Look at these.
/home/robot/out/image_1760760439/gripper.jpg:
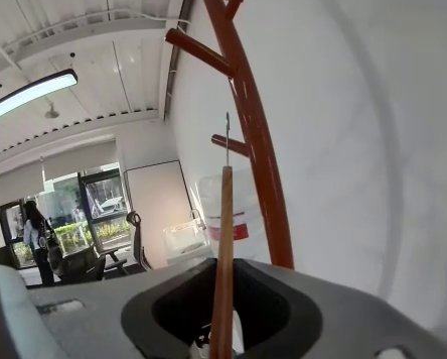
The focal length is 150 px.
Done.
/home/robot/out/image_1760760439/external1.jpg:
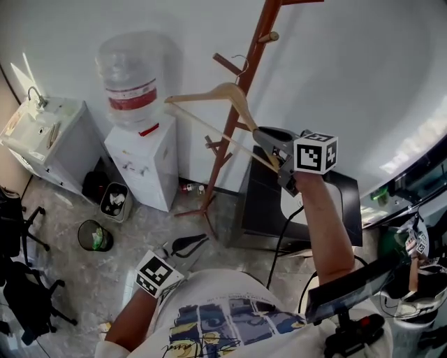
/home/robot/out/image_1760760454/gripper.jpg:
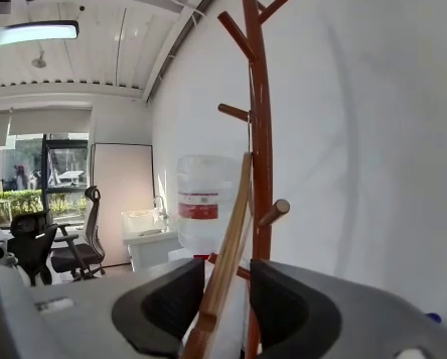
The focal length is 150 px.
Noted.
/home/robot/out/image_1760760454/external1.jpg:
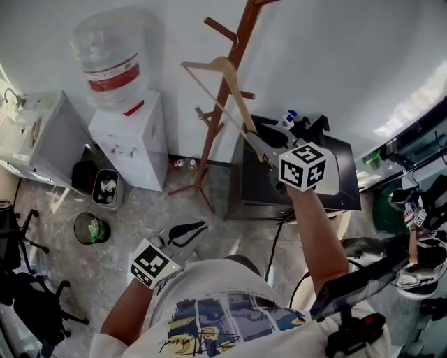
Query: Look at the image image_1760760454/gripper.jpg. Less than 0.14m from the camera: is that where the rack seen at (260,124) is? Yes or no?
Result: no
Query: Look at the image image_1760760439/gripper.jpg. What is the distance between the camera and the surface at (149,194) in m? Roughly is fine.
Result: 2.35
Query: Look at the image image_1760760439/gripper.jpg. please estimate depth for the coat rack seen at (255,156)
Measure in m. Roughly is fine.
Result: 0.18
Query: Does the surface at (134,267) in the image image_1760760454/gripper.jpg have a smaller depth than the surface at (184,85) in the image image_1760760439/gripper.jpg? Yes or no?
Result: yes
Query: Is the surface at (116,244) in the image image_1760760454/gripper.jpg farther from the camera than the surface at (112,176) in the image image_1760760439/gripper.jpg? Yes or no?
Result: no
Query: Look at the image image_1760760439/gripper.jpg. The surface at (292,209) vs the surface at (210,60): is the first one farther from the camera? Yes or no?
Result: yes
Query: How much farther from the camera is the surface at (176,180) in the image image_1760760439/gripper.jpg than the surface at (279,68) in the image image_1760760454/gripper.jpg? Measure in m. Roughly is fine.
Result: 2.09
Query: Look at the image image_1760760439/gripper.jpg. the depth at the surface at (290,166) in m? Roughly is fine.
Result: 0.48
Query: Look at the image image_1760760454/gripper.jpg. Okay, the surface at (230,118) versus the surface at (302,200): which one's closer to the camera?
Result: surface at (302,200)
